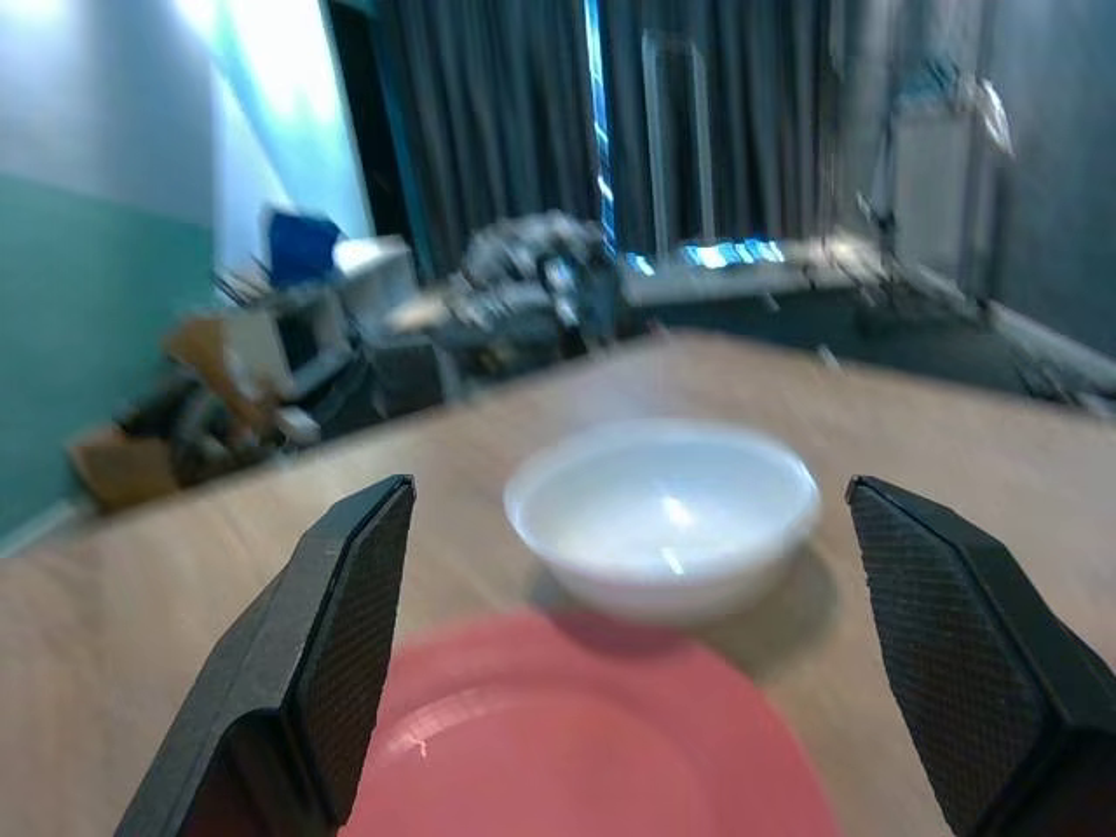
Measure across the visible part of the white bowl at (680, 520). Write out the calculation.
Physical size ≈ 14.1 cm
Edges: (510, 520), (815, 520)
Size in pixels = 815 − 510 = 305 px
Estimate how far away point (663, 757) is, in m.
0.243
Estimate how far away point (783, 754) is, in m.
0.235
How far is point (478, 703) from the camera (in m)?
0.277
